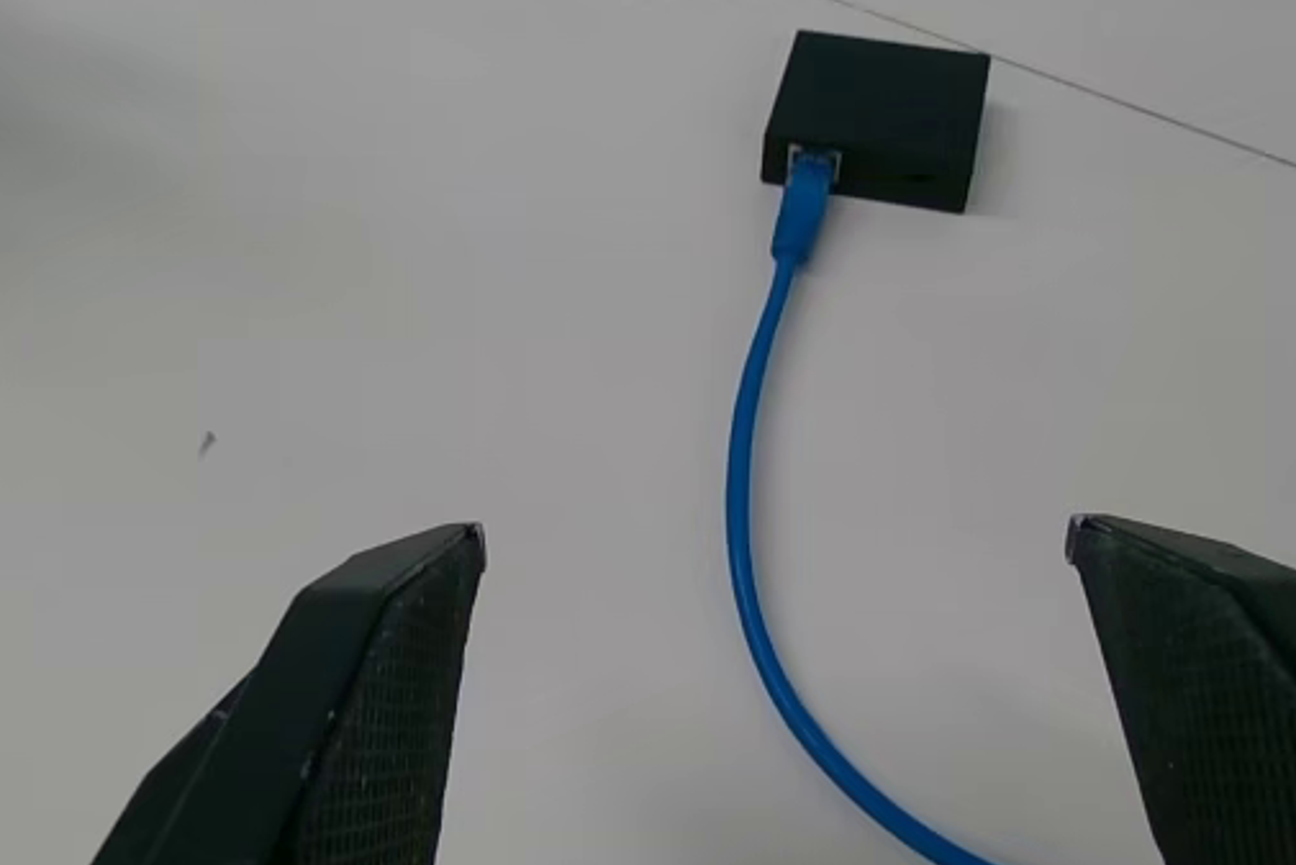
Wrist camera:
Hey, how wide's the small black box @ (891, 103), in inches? 2.2 inches wide.
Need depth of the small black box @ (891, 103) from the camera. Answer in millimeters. Approximately 274 millimeters.
